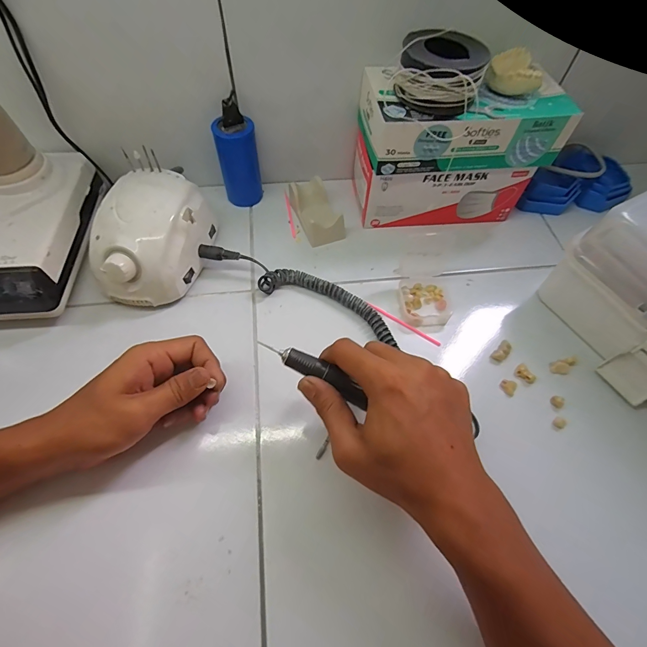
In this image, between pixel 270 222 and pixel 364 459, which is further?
pixel 270 222

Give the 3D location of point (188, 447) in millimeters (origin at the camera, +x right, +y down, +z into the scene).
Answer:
(-124, 113, 326)

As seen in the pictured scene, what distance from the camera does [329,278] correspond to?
43.0 cm

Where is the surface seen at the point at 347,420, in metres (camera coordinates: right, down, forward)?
(0.018, 0.071, 0.259)

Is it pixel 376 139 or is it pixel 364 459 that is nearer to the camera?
pixel 364 459

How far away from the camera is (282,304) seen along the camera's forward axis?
41.1 cm

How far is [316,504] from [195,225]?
0.32 metres

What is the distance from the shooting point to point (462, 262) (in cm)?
44.1

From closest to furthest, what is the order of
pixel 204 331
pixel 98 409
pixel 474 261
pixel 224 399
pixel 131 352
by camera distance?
pixel 98 409 → pixel 131 352 → pixel 224 399 → pixel 204 331 → pixel 474 261

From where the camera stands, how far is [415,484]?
0.22m

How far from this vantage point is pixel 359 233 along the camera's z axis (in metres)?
0.47

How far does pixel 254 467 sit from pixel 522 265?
390mm

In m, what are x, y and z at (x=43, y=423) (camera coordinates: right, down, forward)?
(-0.212, 0.076, 0.270)

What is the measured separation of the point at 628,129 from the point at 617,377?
18.68 inches

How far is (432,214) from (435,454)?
0.33 meters

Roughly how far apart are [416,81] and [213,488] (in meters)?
0.42

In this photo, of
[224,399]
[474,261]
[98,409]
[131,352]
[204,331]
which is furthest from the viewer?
[474,261]

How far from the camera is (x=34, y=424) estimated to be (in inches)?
10.64

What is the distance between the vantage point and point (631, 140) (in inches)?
22.73

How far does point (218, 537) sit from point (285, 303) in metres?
0.24

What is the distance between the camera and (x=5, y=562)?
26.7 cm

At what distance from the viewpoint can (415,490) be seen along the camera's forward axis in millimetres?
222

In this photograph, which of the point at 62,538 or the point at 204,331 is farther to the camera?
the point at 204,331
